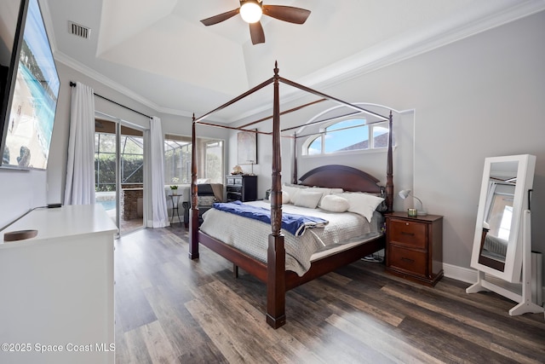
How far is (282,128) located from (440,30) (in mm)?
2895

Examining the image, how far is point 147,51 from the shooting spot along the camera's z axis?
3.38 m

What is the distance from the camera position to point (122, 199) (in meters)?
4.79

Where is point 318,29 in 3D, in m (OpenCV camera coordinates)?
(0.64, -2.14, 3.12)

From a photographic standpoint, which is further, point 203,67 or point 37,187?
point 203,67

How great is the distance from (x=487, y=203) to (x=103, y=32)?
4.79m

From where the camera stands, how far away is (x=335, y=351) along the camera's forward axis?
155 cm

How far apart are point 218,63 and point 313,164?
2539 millimetres

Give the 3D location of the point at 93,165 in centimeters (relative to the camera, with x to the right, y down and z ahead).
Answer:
(-283, -26, 351)

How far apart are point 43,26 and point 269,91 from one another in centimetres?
355

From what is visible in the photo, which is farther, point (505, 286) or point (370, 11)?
point (370, 11)

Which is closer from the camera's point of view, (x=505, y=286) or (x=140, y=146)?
(x=505, y=286)

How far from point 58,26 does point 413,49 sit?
424cm

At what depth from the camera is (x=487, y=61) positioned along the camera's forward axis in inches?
95.0

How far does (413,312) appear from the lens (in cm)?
198

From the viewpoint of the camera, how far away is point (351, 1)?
2.68 metres

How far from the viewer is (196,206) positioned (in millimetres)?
3303

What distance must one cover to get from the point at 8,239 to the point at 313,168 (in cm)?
388

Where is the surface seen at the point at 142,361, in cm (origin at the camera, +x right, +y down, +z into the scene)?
(-85, 118, 146)

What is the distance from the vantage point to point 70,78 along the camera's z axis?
324 centimetres

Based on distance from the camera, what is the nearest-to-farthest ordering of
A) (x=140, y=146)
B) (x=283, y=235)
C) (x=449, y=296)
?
(x=283, y=235) < (x=449, y=296) < (x=140, y=146)

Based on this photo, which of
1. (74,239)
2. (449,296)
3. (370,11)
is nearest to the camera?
(74,239)

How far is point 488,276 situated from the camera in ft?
7.60
